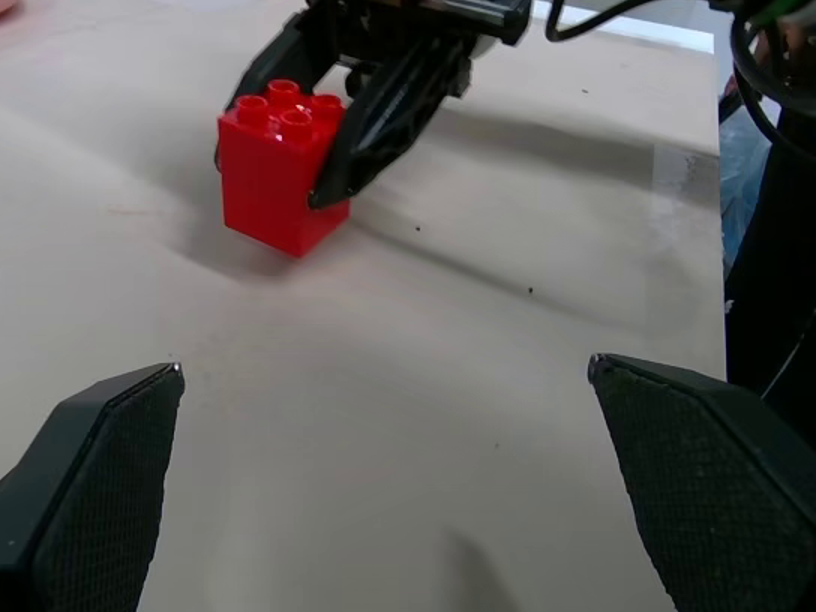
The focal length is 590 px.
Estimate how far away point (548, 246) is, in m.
0.229
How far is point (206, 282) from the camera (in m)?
0.194
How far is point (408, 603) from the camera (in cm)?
12.1
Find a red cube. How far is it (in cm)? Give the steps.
Pixel: (282, 159)
Endpoints: (276, 81), (287, 254)
Span in pixels = √((287 − 276)² + (254 − 81)²) = 173 px
Physical span ≈ 5.4 cm
Distance = focal length × physical span ÷ span in pixels = 590 × 5.4 ÷ 173 = 18.4 cm
